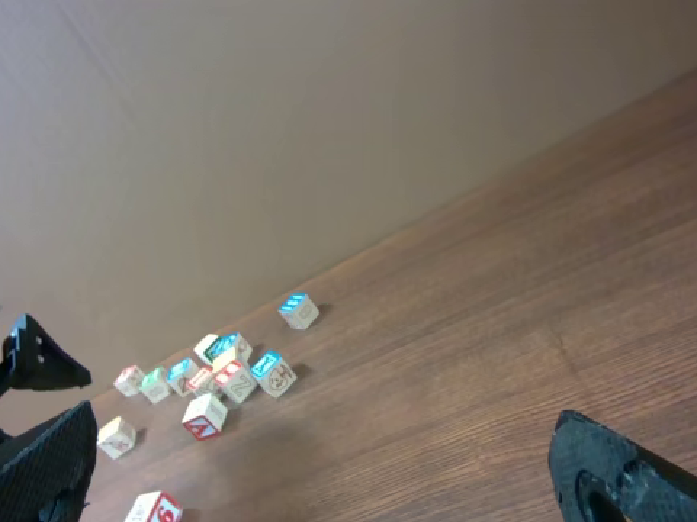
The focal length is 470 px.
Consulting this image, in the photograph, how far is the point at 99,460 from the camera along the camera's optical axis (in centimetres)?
55.6

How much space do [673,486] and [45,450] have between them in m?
0.095

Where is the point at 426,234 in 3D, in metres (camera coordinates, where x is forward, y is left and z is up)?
(0.578, -0.094, 0.033)

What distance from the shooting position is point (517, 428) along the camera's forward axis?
29.6 centimetres

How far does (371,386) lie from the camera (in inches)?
15.84

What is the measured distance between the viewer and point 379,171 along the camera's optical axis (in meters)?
0.598

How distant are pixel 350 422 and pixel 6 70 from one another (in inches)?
21.89

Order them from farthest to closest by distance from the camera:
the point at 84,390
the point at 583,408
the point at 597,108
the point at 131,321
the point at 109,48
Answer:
the point at 84,390 → the point at 131,321 → the point at 597,108 → the point at 109,48 → the point at 583,408

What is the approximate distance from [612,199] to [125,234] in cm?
57.3

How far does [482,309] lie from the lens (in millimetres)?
406

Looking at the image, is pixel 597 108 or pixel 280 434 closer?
pixel 280 434

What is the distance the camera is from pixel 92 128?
56.0 cm

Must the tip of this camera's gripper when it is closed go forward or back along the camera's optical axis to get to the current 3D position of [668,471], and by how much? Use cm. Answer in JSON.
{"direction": "back", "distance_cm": 2.5}

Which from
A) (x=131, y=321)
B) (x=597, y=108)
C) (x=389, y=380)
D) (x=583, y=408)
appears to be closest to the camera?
(x=583, y=408)

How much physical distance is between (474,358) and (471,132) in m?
0.320

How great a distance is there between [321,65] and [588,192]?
31.5 cm

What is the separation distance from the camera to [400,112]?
56.6cm

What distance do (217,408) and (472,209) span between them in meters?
0.363

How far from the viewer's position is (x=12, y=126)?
1.818 feet

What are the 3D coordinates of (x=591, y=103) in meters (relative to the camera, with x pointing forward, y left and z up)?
(0.570, -0.287, 0.187)

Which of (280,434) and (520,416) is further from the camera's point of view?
(280,434)

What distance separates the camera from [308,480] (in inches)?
13.82

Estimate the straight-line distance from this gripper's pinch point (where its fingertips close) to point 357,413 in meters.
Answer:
0.302

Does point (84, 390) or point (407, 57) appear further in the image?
point (84, 390)

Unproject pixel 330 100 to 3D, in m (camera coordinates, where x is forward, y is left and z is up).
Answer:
(0.557, 0.022, 0.190)

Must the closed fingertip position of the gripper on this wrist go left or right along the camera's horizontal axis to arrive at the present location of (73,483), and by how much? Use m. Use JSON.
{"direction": "left", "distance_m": 0.046}

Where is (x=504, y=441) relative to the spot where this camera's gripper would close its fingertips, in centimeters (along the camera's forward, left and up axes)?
(19.8, -10.1, -7.6)
